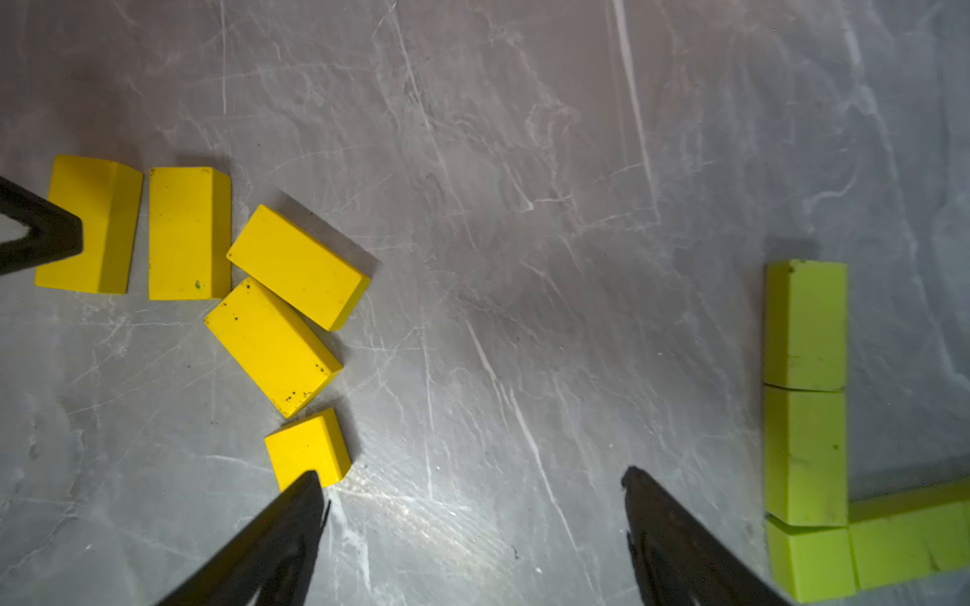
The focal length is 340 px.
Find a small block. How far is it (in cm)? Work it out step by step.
Position in the image: (268, 337)
Edge pixels: (229, 294), (316, 394)
Size in pixels = sqrt((316 - 229)^2 + (394 - 294)^2) = 133 px
Real size: about 6.2 cm
Distance from the camera = focal length * real size / size in pixels = 340 * 6.2 / 133 = 15.8 cm
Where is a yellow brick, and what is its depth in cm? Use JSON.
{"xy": [96, 188], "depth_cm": 16.5}
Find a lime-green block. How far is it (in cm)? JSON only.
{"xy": [806, 287], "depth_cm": 17.1}
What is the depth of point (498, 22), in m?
0.190
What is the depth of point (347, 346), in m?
0.180
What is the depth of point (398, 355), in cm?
18.0
